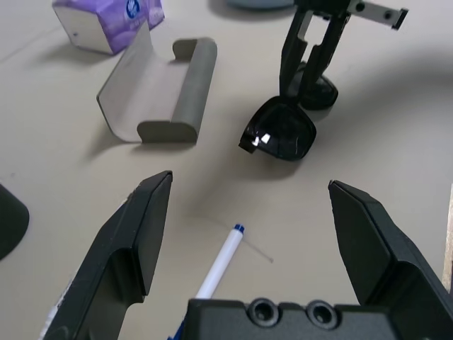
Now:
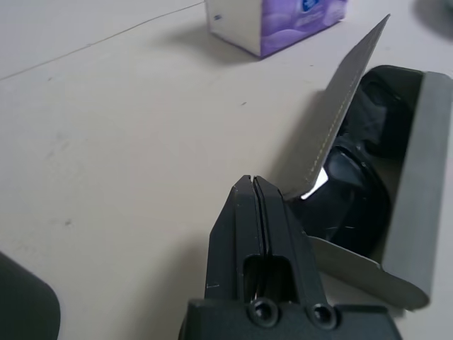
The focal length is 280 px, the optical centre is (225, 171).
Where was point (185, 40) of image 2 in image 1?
[57, 55]
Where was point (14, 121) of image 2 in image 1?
out of view
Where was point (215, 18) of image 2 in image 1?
[74, 35]
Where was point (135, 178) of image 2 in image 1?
[49, 141]
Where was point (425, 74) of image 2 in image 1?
[198, 39]
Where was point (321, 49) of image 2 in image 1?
[152, 40]
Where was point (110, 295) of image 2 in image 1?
[53, 192]
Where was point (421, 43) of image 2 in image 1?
[210, 23]
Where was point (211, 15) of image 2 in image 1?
[70, 34]
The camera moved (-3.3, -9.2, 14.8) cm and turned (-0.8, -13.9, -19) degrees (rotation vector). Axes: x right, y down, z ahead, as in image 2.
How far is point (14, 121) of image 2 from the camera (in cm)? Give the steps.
In image 1: out of view, so can't triangulate
Depth by eye ≈ 24.8 cm
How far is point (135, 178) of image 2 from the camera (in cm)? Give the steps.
In image 1: (49, 141)
Lens distortion: small
Without the rotation = (49, 141) rotated by (0.8, 13.9, 19) degrees = (149, 101)
Parallax in y = 101 - 178 = -77 px
Pixels from centre = 101 - 171 = -70 px
Depth = (focal length * move down - pixels from centre * move ahead) / parallax = (280 * (-9.2) - (-70) * 14.8) / (-77) = (-2576 - (-1036)) / (-77) = -1540 / (-77) = 20.0 cm
